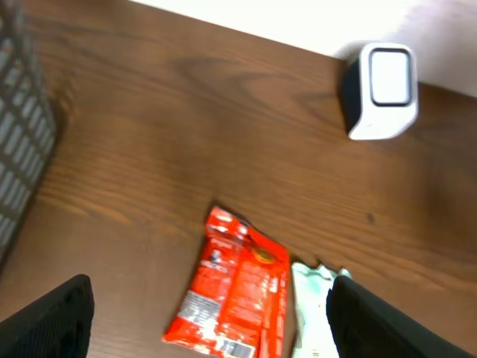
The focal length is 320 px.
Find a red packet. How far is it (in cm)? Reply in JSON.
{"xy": [229, 323], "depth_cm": 36.0}
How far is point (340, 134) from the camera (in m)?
0.504
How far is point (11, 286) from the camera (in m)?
0.363
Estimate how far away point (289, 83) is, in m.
0.519
